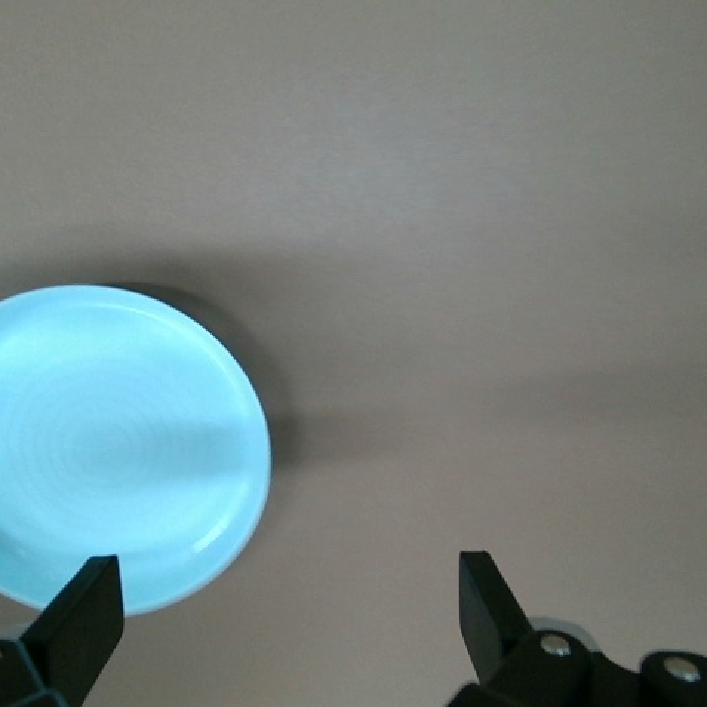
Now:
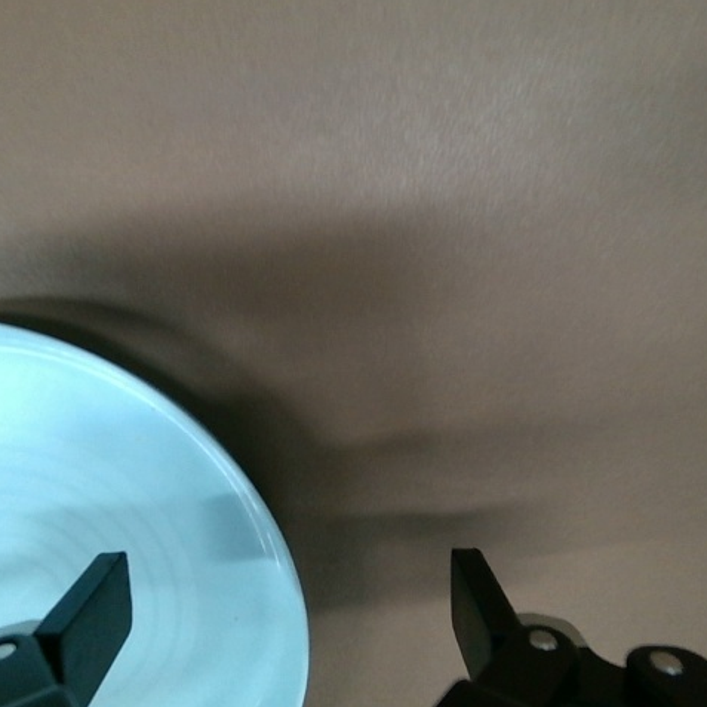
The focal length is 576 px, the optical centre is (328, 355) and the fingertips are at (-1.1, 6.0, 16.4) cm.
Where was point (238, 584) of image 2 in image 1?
[225, 482]
